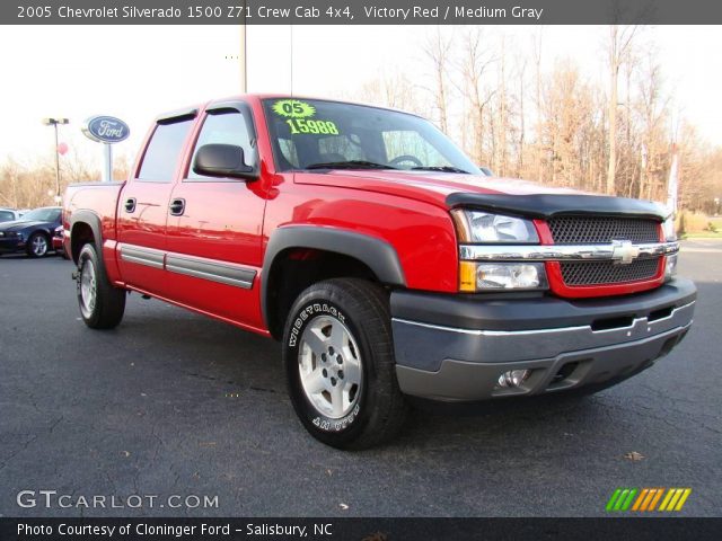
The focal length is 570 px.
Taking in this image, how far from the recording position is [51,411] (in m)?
3.41

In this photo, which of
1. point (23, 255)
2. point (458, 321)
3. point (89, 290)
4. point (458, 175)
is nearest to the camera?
point (458, 321)

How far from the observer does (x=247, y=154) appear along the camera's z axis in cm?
362

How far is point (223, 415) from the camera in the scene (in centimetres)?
341

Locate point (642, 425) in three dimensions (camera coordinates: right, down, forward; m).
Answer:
(1.64, 0.90, 3.32)

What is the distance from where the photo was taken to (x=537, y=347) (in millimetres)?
2291

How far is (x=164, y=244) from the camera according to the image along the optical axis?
4.20 m

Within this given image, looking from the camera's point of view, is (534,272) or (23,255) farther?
(23,255)

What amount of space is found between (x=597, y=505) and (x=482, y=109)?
2532cm

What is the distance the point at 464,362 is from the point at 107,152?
18.3m

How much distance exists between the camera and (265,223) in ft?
10.7

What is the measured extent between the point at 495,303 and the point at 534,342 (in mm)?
214

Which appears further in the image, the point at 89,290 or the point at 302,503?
the point at 89,290

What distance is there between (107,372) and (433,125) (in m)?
3.14

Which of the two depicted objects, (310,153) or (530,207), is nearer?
(530,207)

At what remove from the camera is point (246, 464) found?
2.75m

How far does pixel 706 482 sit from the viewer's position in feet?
8.59

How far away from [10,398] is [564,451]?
3380 millimetres

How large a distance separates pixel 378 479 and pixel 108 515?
3.76 ft

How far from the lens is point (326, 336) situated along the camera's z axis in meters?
2.97

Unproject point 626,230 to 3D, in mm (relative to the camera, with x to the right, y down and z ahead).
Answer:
(1311, -198, 2809)

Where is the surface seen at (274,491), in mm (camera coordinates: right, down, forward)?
(-379, 973, 2498)

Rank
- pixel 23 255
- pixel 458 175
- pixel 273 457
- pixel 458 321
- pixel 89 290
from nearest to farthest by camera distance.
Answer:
pixel 458 321 < pixel 273 457 < pixel 458 175 < pixel 89 290 < pixel 23 255
